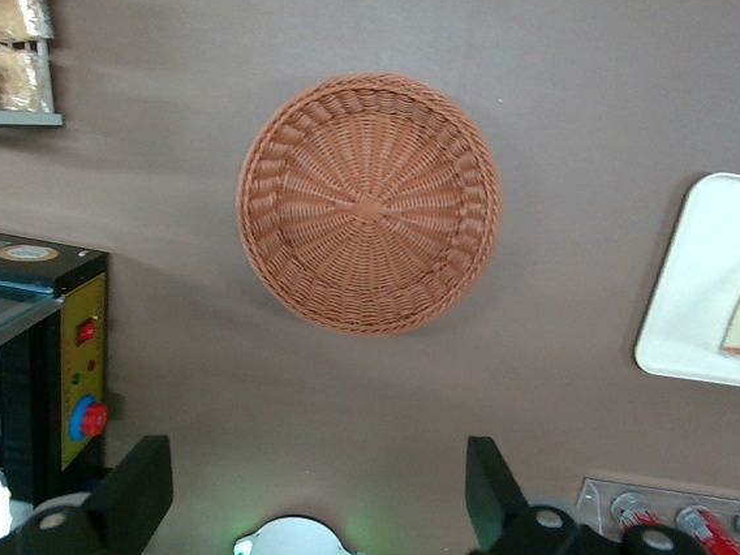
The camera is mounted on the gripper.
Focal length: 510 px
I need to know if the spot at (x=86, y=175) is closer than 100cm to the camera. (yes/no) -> yes
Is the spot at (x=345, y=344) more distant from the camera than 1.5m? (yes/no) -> no
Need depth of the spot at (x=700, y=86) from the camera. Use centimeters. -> 57.7
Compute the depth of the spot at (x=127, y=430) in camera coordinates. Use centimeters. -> 71.1
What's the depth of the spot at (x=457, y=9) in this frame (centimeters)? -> 55.5
